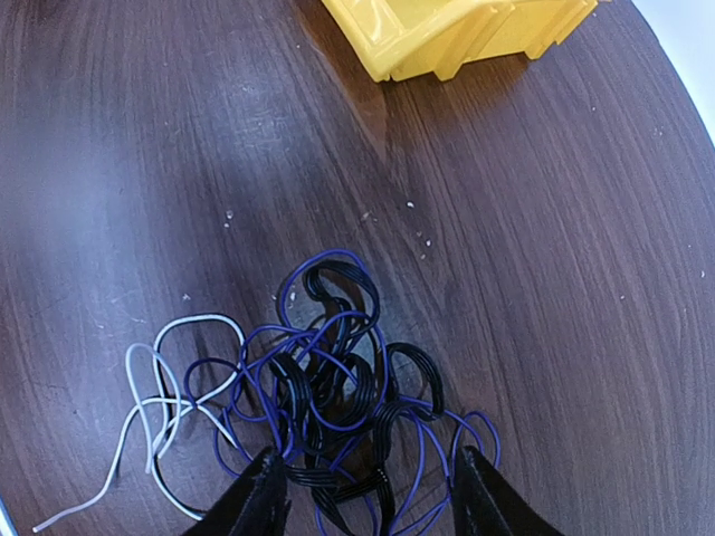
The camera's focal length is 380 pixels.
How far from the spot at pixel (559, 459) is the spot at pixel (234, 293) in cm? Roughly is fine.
20 centimeters
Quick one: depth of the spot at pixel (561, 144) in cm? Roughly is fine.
23 centimeters
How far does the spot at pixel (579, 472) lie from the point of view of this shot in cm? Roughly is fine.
19 centimeters
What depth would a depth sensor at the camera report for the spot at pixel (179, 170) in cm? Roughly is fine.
17 centimeters
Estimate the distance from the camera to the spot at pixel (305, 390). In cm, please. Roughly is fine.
15 centimeters
